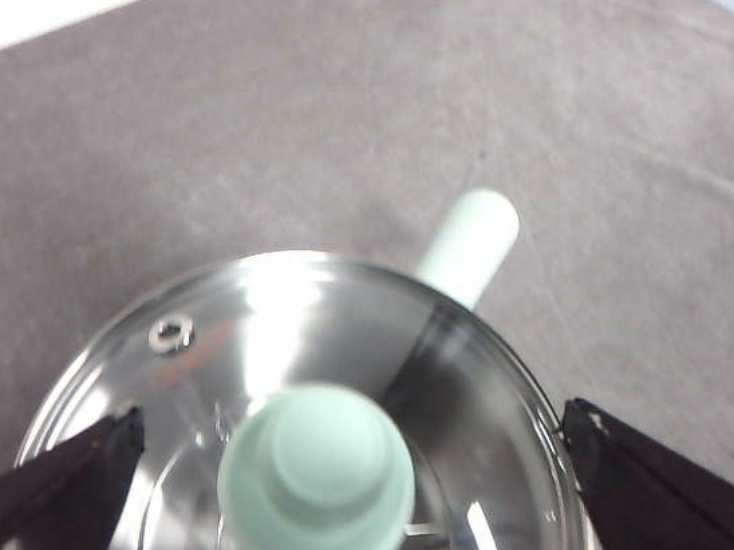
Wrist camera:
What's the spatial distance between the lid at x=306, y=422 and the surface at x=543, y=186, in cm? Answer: Estimated: 35 centimeters.
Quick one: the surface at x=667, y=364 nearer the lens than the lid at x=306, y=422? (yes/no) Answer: No
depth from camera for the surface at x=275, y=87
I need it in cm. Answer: The surface at x=275, y=87 sits about 46 centimeters away.
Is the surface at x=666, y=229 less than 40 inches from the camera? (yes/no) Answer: Yes
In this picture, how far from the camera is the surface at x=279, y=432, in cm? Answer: That's 14 centimeters.
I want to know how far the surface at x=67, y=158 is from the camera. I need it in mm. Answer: 394 millimeters from the camera.
